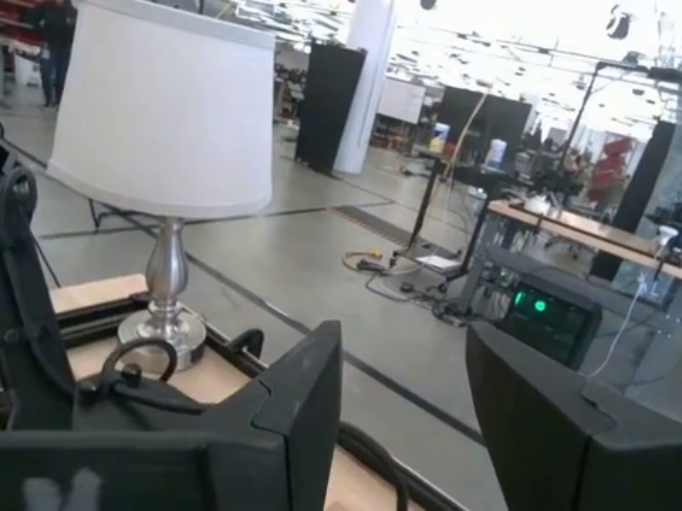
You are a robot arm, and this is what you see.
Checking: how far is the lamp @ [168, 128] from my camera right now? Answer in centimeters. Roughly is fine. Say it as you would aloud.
Forty-nine centimetres
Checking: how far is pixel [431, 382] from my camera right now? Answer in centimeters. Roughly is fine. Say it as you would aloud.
Two hundred thirty-eight centimetres
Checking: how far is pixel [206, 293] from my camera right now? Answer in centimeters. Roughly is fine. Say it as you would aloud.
Two hundred seventy centimetres
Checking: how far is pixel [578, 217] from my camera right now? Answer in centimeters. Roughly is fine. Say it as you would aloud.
Two hundred ninety-six centimetres
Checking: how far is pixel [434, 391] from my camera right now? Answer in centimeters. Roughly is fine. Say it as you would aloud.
Two hundred thirty-two centimetres
